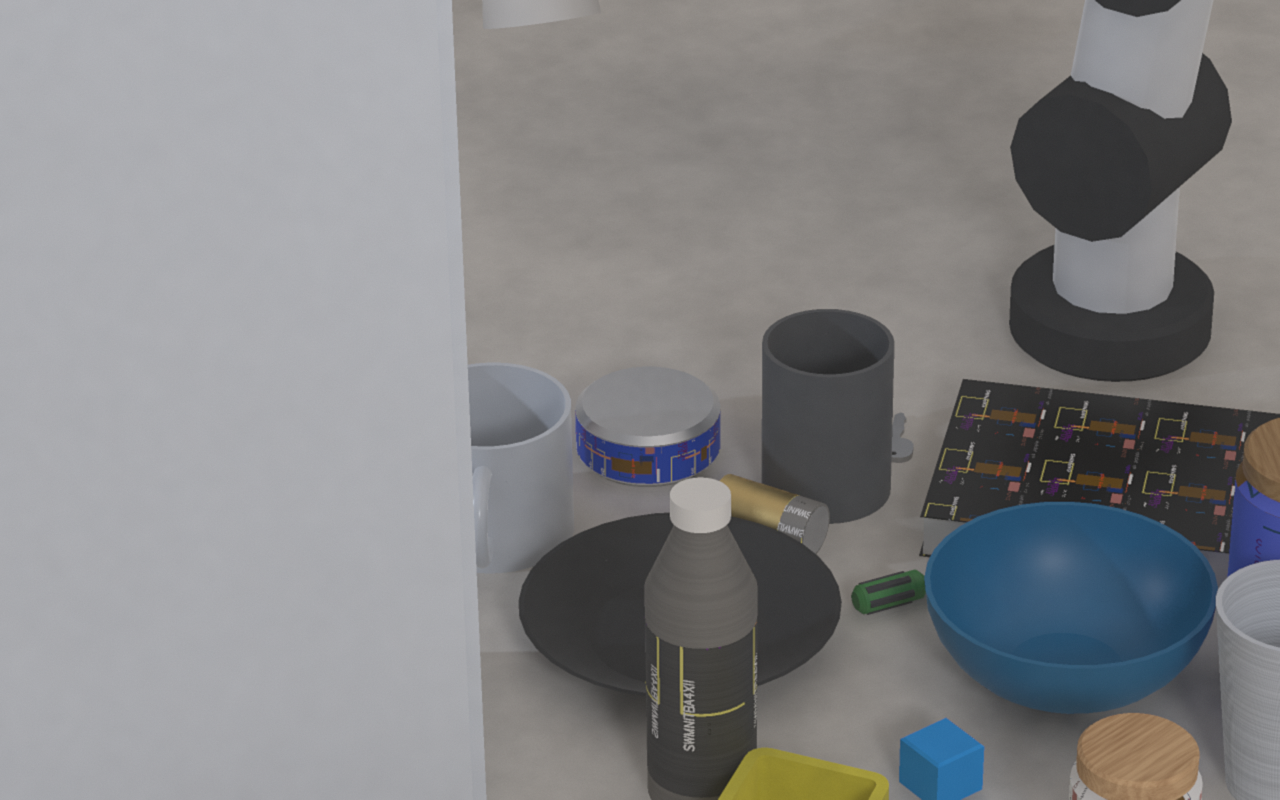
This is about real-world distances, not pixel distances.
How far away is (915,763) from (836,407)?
0.261 m

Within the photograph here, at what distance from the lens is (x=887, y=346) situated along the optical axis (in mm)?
2181

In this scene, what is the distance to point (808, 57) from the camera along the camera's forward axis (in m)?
2.690

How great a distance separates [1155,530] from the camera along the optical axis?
2.085m

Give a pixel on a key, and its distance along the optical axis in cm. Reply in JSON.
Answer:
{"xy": [899, 443], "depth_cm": 225.8}

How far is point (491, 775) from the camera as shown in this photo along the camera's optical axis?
199.9cm

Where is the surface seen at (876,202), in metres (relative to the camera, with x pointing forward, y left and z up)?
(2.512, -0.155, 0.129)

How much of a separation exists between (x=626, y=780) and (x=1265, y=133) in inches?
32.38

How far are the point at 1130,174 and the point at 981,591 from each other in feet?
0.968

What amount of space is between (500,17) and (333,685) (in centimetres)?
69.1

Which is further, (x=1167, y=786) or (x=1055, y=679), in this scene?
(x=1055, y=679)

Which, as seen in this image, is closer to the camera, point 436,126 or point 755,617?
point 436,126

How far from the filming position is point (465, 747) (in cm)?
192.7

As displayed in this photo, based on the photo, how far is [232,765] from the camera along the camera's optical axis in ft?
6.291

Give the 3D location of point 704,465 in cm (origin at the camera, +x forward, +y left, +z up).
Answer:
(223.4, -3.8, -3.8)

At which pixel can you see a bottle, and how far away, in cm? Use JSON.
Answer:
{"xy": [699, 649], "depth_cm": 190.7}

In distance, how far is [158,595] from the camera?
6.099 ft

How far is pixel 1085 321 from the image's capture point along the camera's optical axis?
2.312 meters

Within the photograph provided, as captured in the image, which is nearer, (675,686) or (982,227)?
(675,686)
